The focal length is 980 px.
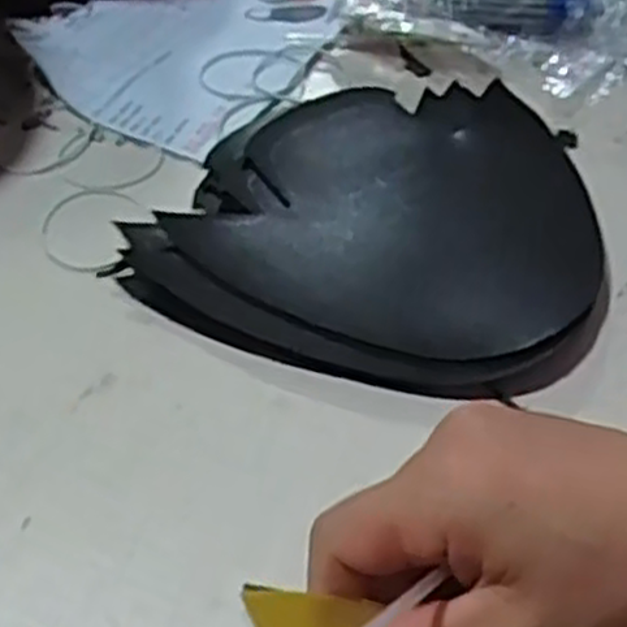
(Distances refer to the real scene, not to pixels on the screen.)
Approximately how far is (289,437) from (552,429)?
0.376ft

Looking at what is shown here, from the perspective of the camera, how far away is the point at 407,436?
1.219 ft

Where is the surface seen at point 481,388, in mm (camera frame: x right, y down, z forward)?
(65, 29, 384)

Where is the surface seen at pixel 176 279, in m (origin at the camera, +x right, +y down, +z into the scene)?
(-0.059, -0.015, 0.418)

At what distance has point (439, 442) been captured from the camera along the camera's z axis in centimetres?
28.6

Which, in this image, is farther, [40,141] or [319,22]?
[319,22]

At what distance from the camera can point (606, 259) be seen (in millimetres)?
431

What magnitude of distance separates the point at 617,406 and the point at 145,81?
0.948ft

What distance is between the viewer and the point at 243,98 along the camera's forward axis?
0.508 metres

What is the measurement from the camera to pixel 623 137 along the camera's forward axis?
48.7 centimetres

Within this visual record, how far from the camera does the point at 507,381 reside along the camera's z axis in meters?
0.385

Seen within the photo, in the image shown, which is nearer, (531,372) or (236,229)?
(531,372)

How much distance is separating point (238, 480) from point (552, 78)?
277 millimetres

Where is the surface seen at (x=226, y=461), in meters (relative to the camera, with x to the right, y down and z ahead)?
(-0.032, 0.055, 0.367)

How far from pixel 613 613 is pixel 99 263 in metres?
0.260

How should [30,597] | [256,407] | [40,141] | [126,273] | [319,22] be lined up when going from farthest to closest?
[319,22], [40,141], [126,273], [256,407], [30,597]

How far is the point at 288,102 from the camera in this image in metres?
0.506

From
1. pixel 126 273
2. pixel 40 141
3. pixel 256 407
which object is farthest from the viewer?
pixel 40 141

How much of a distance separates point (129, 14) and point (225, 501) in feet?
1.091

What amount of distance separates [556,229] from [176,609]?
0.232m

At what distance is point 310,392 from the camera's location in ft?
1.278

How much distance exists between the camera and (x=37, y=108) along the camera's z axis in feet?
1.683

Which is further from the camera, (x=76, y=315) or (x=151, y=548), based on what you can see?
(x=76, y=315)
